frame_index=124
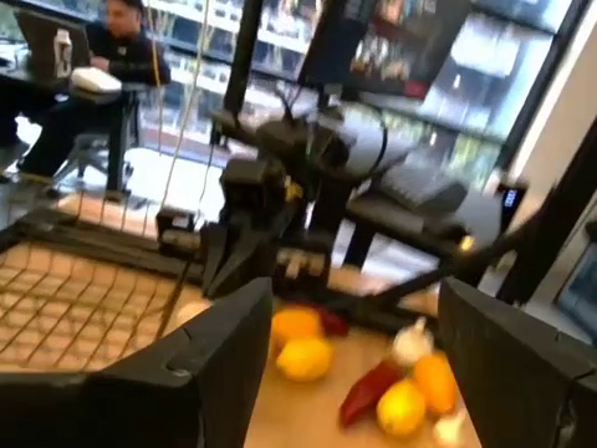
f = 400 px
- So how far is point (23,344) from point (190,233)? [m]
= 0.226
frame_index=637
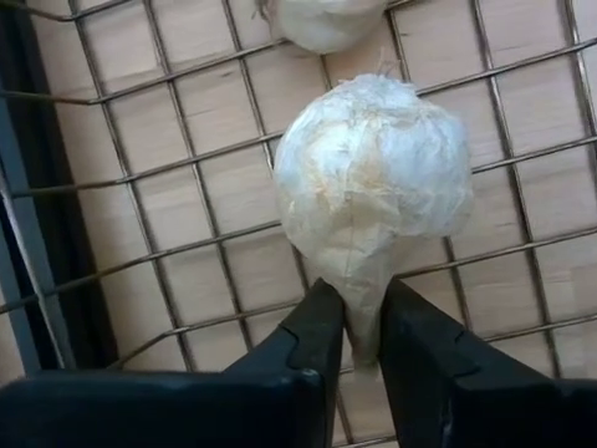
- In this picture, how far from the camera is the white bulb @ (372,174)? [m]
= 0.078
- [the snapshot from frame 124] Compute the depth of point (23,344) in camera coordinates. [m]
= 0.447
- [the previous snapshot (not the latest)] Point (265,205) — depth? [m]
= 0.393
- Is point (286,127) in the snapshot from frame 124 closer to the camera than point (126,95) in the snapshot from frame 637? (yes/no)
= No
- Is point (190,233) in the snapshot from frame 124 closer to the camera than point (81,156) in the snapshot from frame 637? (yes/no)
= No
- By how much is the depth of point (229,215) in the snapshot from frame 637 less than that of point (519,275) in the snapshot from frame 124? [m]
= 0.395
